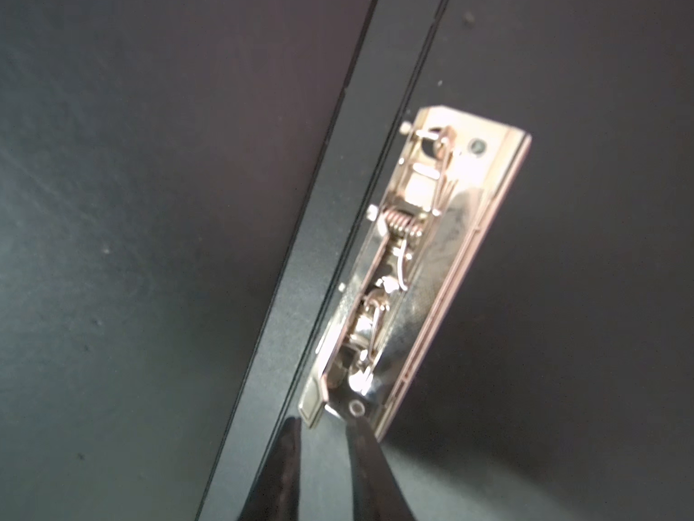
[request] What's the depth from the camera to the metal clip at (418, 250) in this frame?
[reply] 3.5 inches
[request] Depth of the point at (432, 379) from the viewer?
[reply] 4.0 inches
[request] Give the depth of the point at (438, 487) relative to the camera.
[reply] 4.1 inches
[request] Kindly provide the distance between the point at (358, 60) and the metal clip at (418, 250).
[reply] 2.2 inches
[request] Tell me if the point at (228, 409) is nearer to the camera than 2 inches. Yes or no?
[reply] no
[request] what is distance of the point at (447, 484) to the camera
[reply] 4.1 inches
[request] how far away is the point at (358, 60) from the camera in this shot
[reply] 3.6 inches
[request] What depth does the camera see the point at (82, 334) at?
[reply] 3.7 inches
